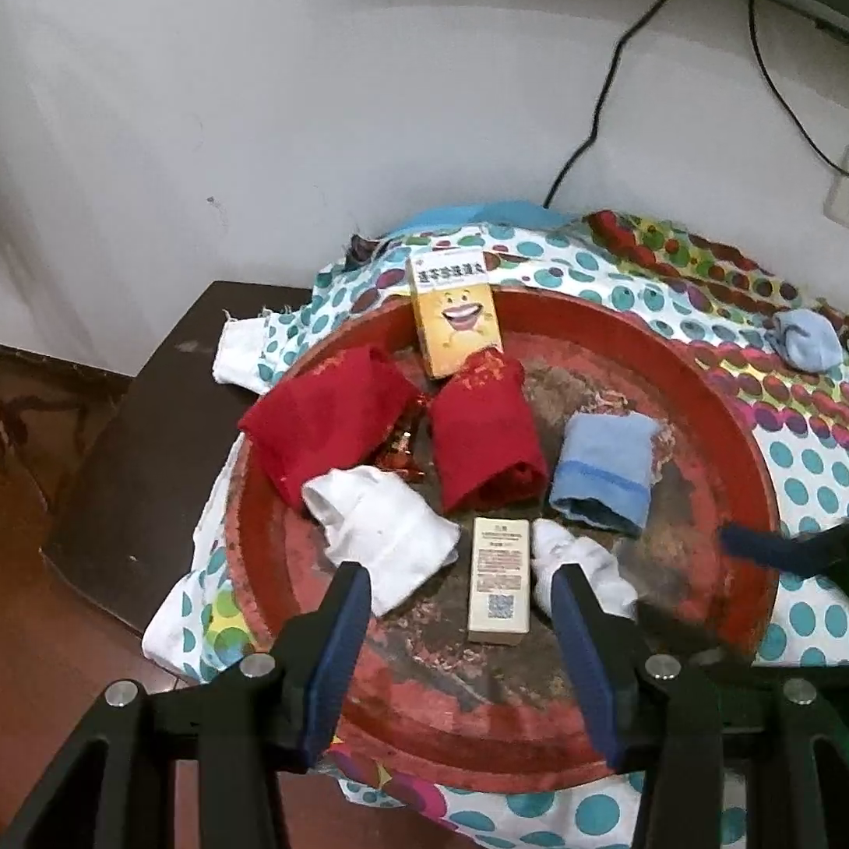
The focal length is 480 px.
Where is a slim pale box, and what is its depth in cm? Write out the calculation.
Location: (501, 582)
Edges: (469, 579), (530, 583)
Apparent size = √((530 - 469)² + (583 - 579)²) = 61 px
Physical size ≈ 3.0 cm
Depth = focal length · physical size / apparent size = 480 · 3.0 / 61 = 23.6 cm
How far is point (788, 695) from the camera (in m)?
0.060
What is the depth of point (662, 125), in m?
0.339
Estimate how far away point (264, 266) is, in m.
0.610
